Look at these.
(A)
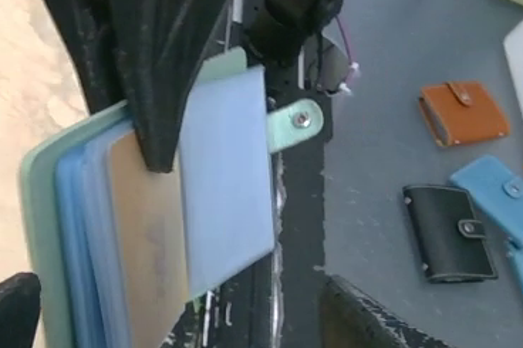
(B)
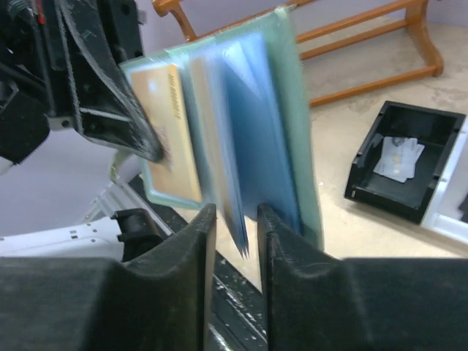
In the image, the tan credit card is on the left.
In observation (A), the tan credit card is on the left.
